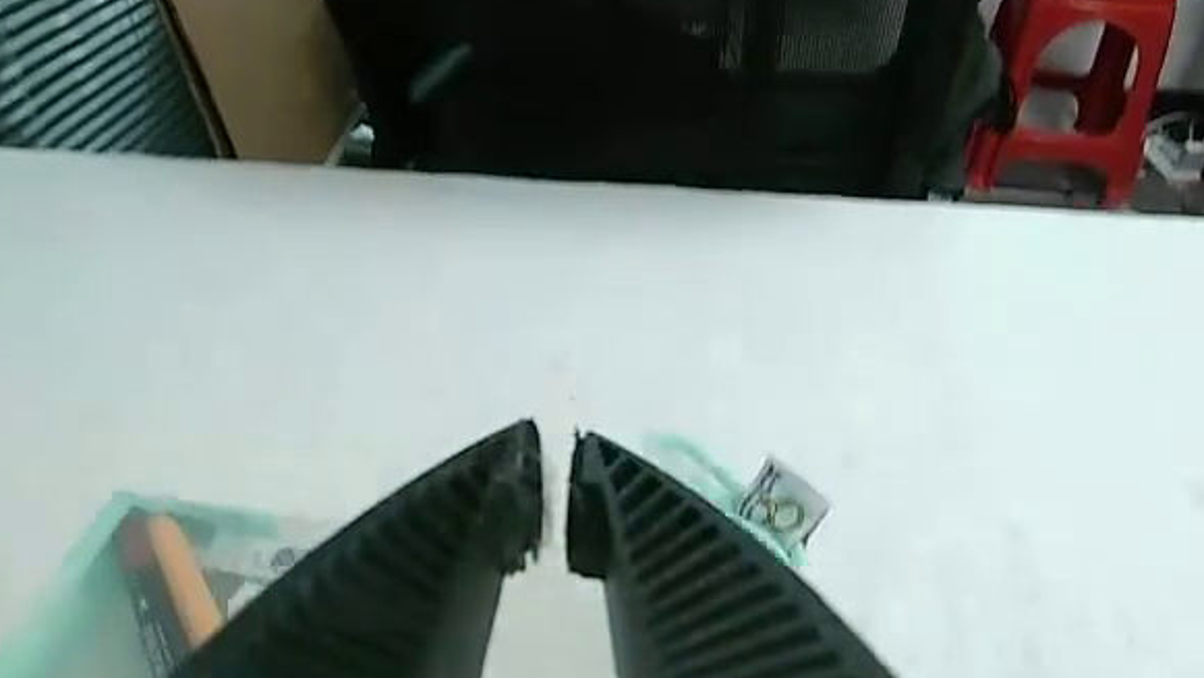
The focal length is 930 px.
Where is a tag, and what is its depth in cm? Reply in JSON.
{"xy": [780, 502], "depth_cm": 35.3}
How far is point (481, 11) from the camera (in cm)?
66.1
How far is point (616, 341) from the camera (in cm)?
42.9
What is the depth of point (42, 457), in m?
0.38
